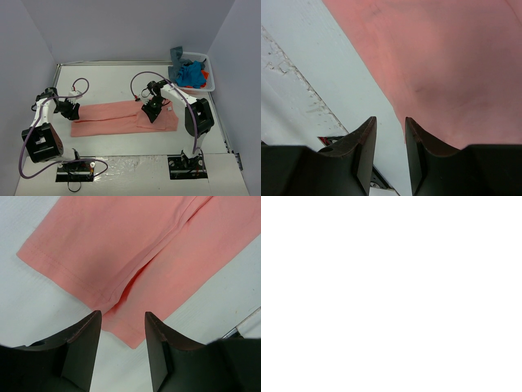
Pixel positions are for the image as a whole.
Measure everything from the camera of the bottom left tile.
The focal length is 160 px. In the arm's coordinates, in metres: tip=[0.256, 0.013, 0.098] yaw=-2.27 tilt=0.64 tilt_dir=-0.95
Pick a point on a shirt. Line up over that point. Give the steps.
Shirt: at (135, 253)
Going straight down, the gripper lands at: (114, 294)
Gap right in the image ≈ 0.029 m
Gap up in the image ≈ 0.056 m
Image right, in the arm's axes = (cos(yaw), sin(yaw)) = (cos(-2.27), sin(-2.27)) = (-0.644, -0.765)
Image up, in the arm's axes = (-sin(yaw), cos(yaw)) = (0.765, -0.644)
Move = gap right · image right + gap up · image up = 0.029 · (-0.644, -0.765) + 0.056 · (0.765, -0.644) = (0.024, -0.058) m
Goal = tip + move = (0.256, 0.013) + (0.024, -0.058) = (0.280, -0.045) m
Distance to move = √(0.024² + (-0.058)²) = 0.063 m
Lined up to begin with (within 0.02 m)? 0.063 ≥ 0.02, so no
